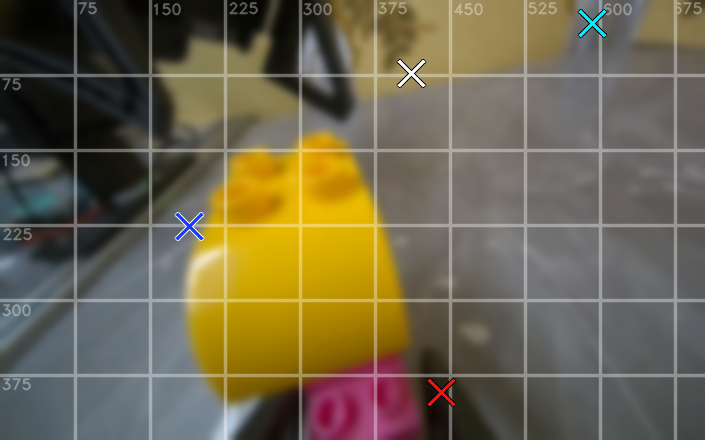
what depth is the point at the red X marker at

74 millimetres

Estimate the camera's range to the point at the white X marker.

494 millimetres

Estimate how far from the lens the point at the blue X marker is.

229 millimetres

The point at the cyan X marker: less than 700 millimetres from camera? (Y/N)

Y

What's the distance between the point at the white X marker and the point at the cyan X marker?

315 millimetres

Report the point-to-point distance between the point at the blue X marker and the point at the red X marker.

244 millimetres

